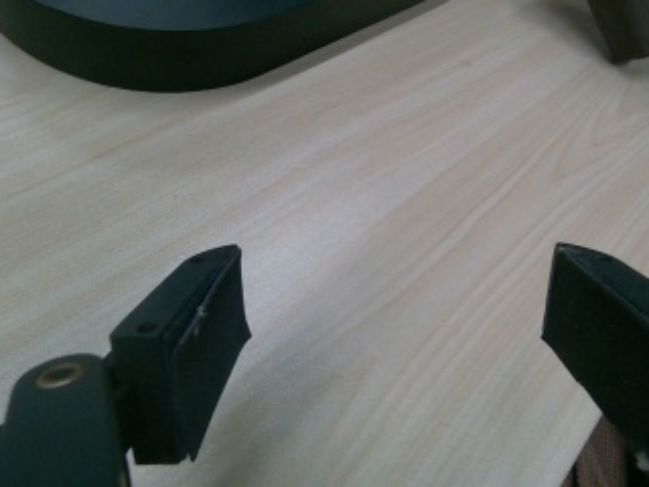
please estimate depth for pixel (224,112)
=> 7.4 inches
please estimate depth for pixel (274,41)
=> 7.6 inches
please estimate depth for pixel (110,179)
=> 6.4 inches
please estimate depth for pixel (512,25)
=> 10.5 inches
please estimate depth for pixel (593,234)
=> 7.6 inches
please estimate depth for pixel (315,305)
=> 6.0 inches
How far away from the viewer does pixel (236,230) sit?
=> 6.4 inches
